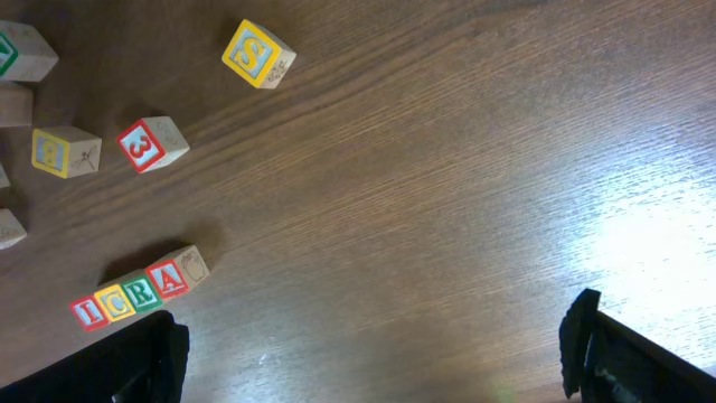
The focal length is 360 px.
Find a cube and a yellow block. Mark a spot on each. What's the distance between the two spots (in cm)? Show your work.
Cube: at (152, 143), depth ≈ 25.8 cm
Yellow block: at (113, 300), depth ≈ 30.4 cm
Gap in the image plane ≈ 13.8 cm
Depth gap = 30.4 - 25.8 = 4.6 cm
Straight-line distance = sqrt(gap in the image plane^2 + depth gap^2) = sqrt(13.8^2 + 4.6^2) = 14.5 cm
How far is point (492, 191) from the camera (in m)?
0.260
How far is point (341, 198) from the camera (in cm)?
27.9
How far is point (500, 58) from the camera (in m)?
0.235
